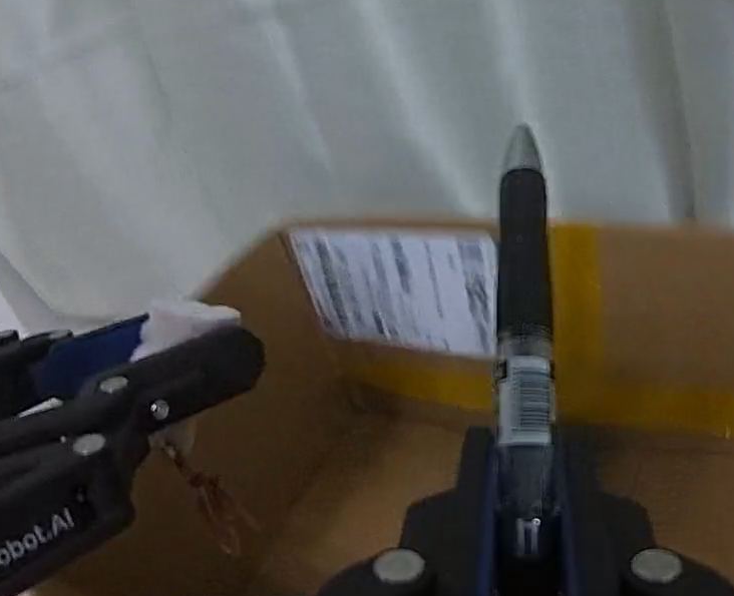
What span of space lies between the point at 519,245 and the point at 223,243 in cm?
31.2

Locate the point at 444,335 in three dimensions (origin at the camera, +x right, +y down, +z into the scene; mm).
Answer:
(45, 22, 357)

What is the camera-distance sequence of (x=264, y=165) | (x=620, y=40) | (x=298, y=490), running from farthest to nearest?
(x=298, y=490)
(x=264, y=165)
(x=620, y=40)

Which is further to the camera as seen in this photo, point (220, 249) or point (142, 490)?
point (220, 249)

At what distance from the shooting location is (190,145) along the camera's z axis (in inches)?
13.95

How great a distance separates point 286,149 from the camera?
0.331m

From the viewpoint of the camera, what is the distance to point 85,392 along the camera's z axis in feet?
0.436

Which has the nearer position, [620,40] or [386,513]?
[620,40]

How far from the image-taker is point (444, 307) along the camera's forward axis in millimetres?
345

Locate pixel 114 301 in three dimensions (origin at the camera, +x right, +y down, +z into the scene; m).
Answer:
(-0.199, 0.003, 0.451)

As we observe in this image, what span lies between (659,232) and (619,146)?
0.049 meters

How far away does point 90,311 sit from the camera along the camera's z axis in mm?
474

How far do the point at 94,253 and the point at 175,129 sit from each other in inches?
4.96

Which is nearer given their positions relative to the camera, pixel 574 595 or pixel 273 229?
pixel 574 595

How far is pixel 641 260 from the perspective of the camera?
0.882 feet

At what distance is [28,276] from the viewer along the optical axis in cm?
47.6

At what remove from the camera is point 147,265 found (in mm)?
419

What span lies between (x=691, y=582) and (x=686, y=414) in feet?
0.902

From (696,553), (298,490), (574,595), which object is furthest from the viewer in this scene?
(298,490)

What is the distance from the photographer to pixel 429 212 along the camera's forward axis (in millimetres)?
333

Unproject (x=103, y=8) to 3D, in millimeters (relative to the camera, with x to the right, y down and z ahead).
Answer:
(-159, -156, 298)

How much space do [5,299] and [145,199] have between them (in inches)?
10.30

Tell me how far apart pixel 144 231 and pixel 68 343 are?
9.17 inches
